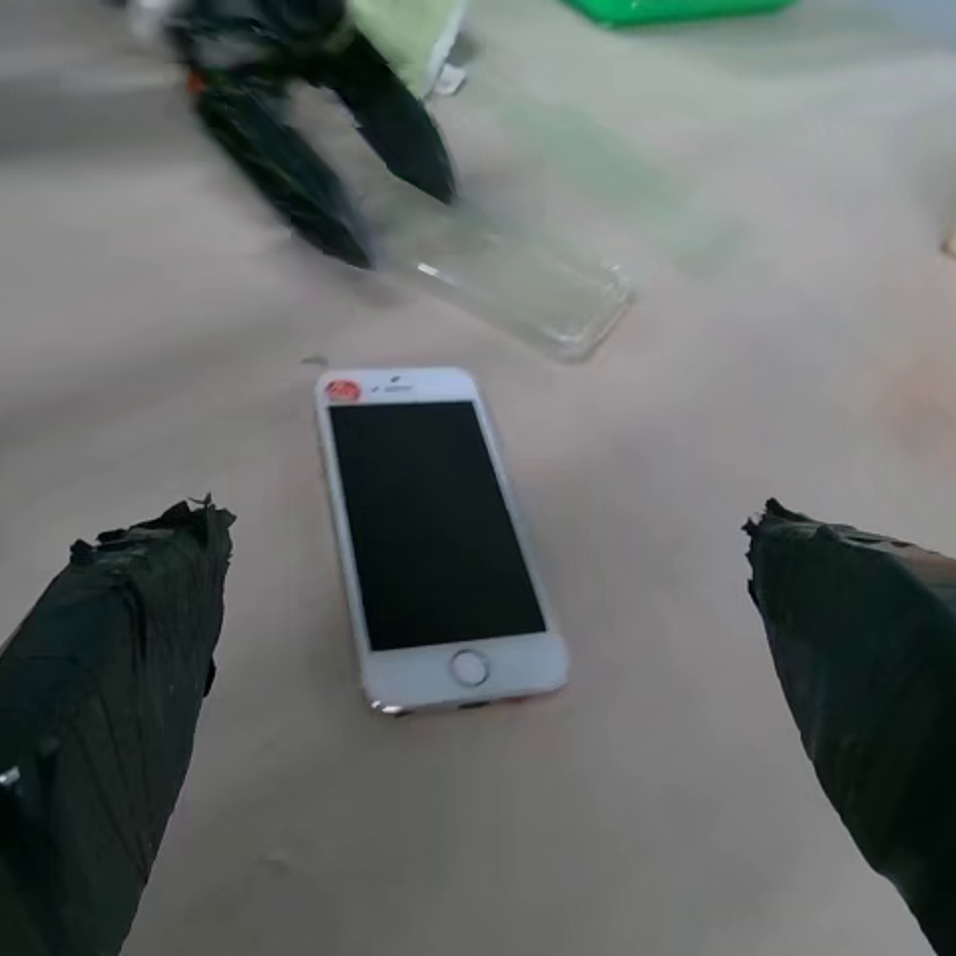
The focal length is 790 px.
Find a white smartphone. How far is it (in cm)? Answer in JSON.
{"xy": [447, 602], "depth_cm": 21.1}
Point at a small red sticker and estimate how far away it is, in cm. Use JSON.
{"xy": [341, 389], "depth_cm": 25.8}
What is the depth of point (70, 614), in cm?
6.9
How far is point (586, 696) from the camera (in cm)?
20.1
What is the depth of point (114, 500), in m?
0.212
